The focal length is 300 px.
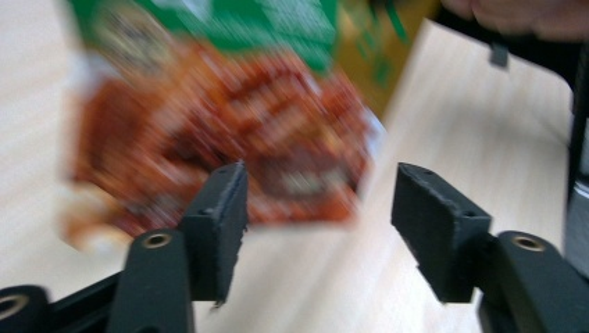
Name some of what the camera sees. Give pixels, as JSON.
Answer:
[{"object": "blurred packet", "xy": [222, 131]}]

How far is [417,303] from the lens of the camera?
0.595 ft

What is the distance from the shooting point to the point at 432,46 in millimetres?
361

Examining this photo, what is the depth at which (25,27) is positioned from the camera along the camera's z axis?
284 mm

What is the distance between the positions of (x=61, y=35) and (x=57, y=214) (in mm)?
198

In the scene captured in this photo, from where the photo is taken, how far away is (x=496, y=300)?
6.6 centimetres

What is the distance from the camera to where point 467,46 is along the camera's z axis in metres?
0.371

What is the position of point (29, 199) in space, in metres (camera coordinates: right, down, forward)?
(-0.166, 0.020, 0.188)

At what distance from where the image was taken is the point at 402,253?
0.652 ft

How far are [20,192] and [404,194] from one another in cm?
22.9

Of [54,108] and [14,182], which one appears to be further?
[54,108]

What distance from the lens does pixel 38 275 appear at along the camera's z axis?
0.163 m

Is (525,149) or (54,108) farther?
(525,149)

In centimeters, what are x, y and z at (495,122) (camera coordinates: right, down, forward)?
(19.5, -4.3, 29.1)

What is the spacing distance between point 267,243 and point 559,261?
5.95 inches

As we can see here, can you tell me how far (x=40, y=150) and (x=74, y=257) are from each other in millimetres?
89

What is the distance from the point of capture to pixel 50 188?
194mm

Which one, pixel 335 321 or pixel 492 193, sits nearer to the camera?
pixel 335 321
